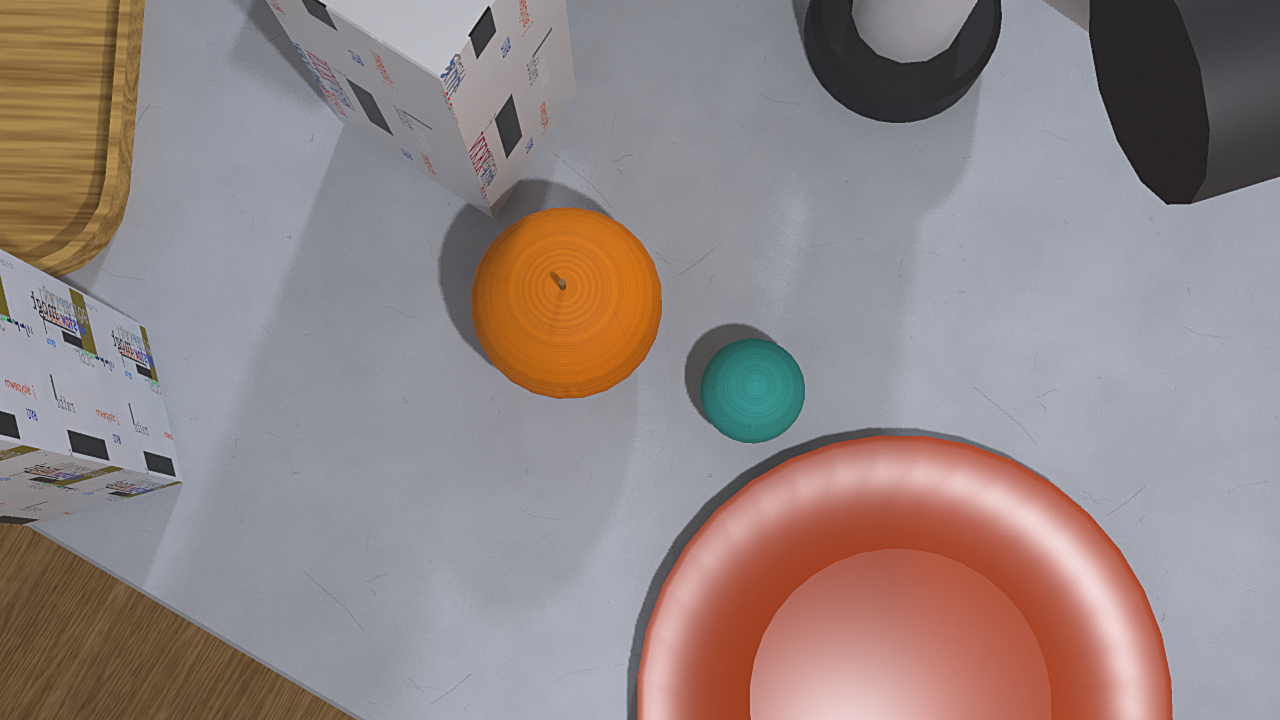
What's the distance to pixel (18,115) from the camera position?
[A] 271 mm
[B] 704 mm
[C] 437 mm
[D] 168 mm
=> [B] 704 mm
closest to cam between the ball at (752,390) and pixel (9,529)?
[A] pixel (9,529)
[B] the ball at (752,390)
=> [B] the ball at (752,390)
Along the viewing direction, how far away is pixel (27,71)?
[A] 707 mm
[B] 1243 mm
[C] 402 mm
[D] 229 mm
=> [A] 707 mm
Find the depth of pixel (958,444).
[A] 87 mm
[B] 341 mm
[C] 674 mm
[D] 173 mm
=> [C] 674 mm
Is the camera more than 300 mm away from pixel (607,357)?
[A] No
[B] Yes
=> [B] Yes
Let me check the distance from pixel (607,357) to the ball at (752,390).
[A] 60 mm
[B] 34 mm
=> [A] 60 mm
